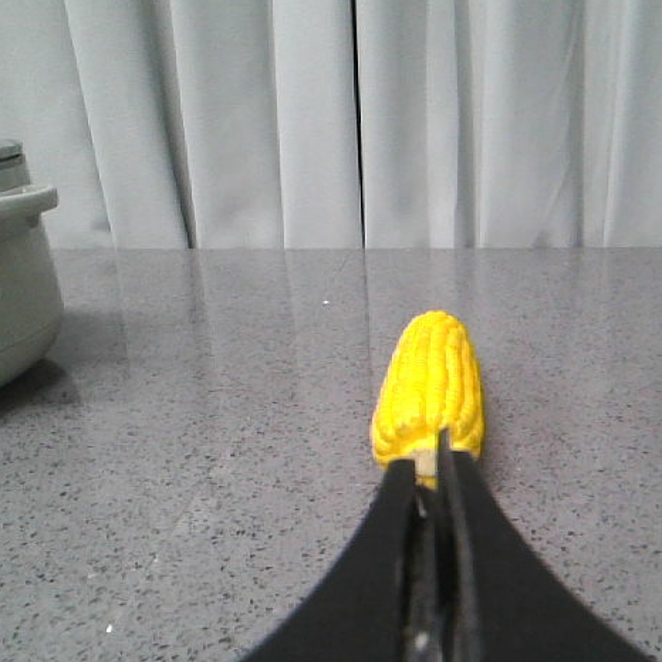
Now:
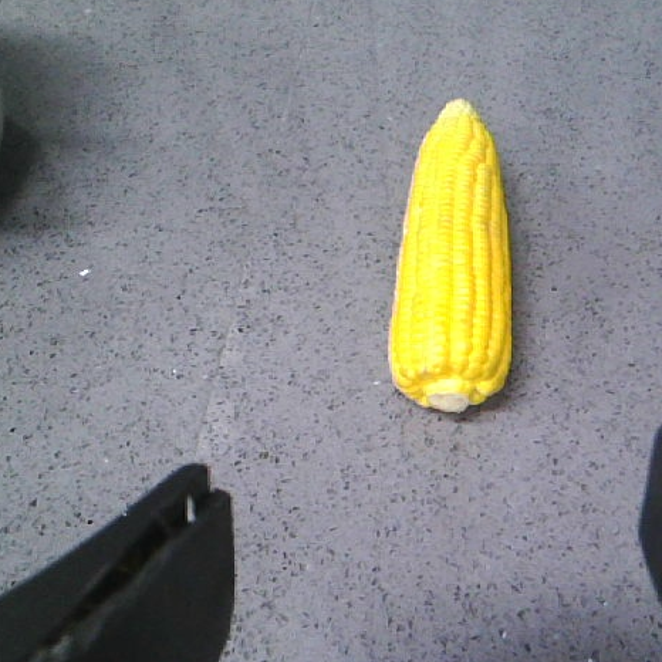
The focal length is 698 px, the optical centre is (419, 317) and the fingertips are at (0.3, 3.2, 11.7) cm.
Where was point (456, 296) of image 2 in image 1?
[431, 380]
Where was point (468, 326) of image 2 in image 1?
[441, 394]
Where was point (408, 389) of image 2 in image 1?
[387, 456]
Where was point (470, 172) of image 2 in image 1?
[444, 329]
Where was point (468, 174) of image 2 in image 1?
[442, 329]
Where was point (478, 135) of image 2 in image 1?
[451, 319]
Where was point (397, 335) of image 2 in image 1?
[378, 415]
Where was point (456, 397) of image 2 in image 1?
[432, 454]
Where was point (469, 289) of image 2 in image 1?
[443, 376]
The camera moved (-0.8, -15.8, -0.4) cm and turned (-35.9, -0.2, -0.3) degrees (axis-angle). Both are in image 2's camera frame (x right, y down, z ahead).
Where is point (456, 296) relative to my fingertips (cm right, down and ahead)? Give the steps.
Match in image 1: (431, 380)
Lens distortion: small
With the camera's turn undone = (431, 380) rotated by (35.9, 0.2, 0.3) degrees = (437, -98)
Shift in y = -98 - 296 = -394 px
Pixels from centre = -98 - 317 = -415 px
Depth = (focal length · move down - pixels from centre · move ahead) / shift = (698 · (-15.8) - (-415) · (-0.4)) / (-394) = (-11028.4 - 166) / (-394) = -11194.4 / (-394) = 28.4 cm
Right of the camera = (x - centre x) · depth / focal length = (456 - 419) · 28.4 / 698 = 1.5 cm
Down from the camera = (y - centre y) · depth / focal length = (296 - 317) · 28.4 / 698 = -0.9 cm
From the fingertips = (right, down, depth) - fingertips = (1.5, -0.9, 28.4) - (0.3, 3.2, 11.7) = (1.2, -4.1, 16.7) cm
Between the fingers? no
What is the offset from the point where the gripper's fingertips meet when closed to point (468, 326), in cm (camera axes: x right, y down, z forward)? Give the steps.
Match in image 1: (441, 394)
Lens distortion: small
With the camera's turn undone = (441, 394) rotated by (35.9, 0.2, 0.3) degrees = (448, -79)
Shift in y = -79 - 326 = -405 px
Pixels from centre = -79 - 317 = -396 px
Depth = (focal length · move down - pixels from centre · move ahead) / shift = (698 · (-15.8) - (-396) · (-0.4)) / (-405) = (-11028.4 - 158.4) / (-405) = -11186.8 / (-405) = 27.6 cm
Right of the camera = (x - centre x) · depth / focal length = (468 - 419) · 27.6 / 698 = 1.9 cm
Down from the camera = (y - centre y) · depth / focal length = (326 - 317) · 27.6 / 698 = 0.4 cm
From the fingertips = (right, down, depth) - fingertips = (1.9, 0.4, 27.6) - (0.3, 3.2, 11.7) = (1.6, -2.8, 15.9) cm
Between the fingers? no
